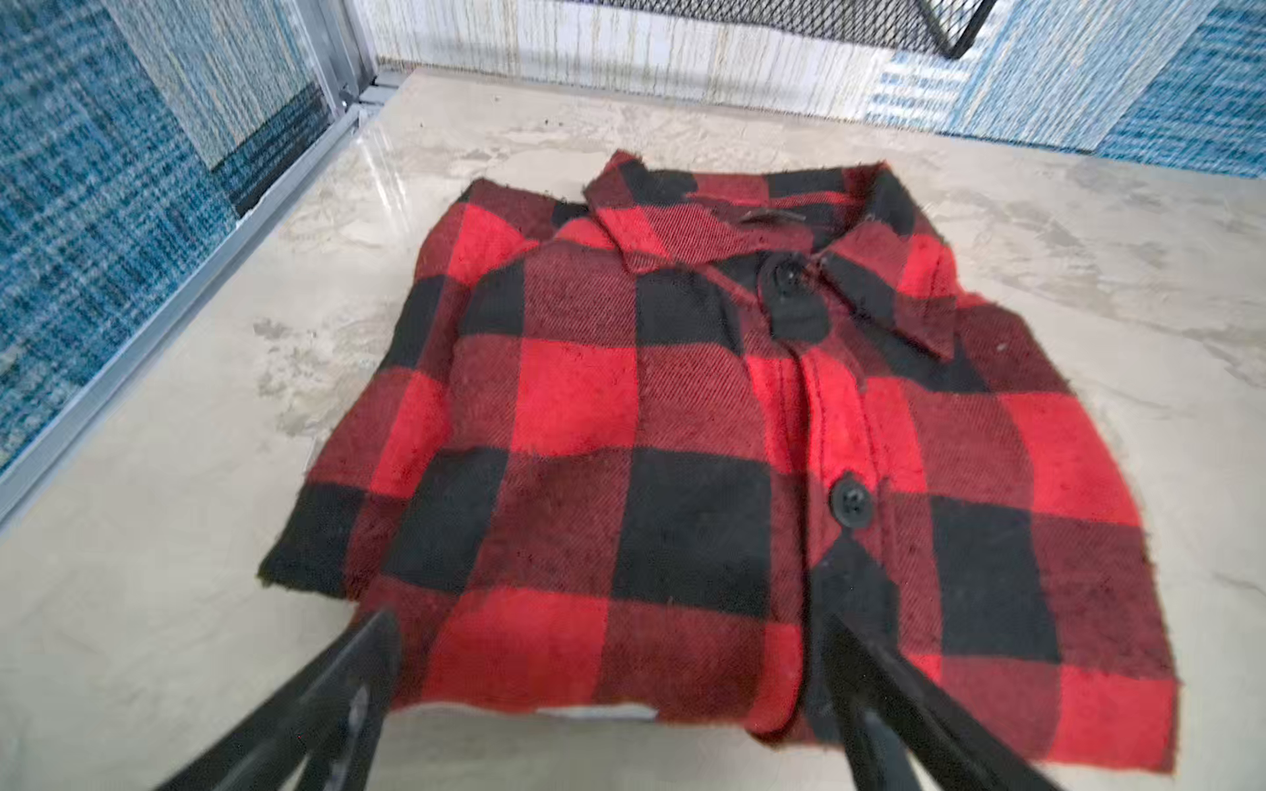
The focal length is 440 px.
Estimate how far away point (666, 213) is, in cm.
18.0
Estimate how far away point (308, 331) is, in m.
0.21
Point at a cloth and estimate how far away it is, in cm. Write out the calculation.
Position in the image: (696, 426)
Endpoints: (344, 418), (1120, 474)
Apparent span = √((1120 − 344)² + (474 − 418)²) = 778 px
Physical span ≈ 24.0 cm
Depth = focal length × physical span / apparent span = 440 × 24.0 / 778 = 13.6 cm
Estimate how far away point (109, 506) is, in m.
0.16
